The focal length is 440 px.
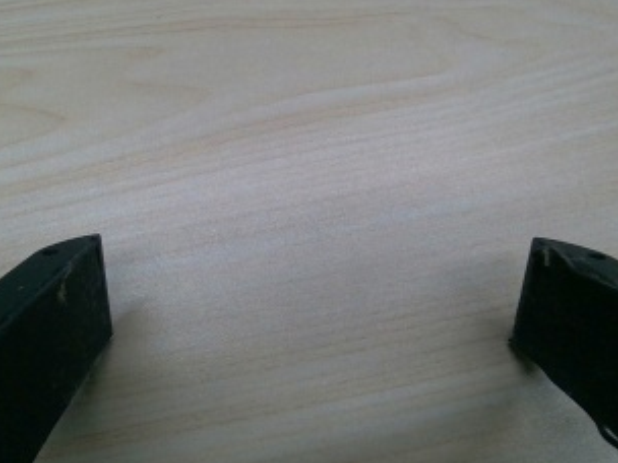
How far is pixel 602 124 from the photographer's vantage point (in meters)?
0.13

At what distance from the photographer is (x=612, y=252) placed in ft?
0.37

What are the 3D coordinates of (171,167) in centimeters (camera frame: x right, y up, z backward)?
(-3.7, 1.7, -11.5)

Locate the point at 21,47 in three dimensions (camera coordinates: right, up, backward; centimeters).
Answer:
(-9.1, 5.8, -13.2)

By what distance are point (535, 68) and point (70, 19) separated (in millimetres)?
149

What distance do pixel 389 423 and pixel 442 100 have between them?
9.0 centimetres

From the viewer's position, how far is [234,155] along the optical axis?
0.12 meters

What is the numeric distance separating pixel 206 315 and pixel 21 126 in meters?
0.08

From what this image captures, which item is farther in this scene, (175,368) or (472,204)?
(472,204)

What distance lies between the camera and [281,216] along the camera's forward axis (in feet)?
0.36

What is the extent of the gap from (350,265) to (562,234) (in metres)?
0.05

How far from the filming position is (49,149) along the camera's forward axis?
0.12m

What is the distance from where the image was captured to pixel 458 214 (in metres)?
0.11

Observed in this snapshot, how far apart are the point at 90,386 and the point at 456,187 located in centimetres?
9.9

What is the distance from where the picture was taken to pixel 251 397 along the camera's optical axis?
3.61 inches

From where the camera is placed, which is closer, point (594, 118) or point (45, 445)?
point (45, 445)

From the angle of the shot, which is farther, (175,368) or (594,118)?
(594,118)

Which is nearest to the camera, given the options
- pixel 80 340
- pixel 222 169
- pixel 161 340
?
pixel 80 340

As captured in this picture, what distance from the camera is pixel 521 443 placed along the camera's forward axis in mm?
92

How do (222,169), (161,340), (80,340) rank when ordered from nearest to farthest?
(80,340), (161,340), (222,169)

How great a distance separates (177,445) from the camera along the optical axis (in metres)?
0.09

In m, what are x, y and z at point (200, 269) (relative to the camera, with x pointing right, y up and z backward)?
(-0.026, -0.009, -0.103)

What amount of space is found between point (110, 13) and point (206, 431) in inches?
5.23
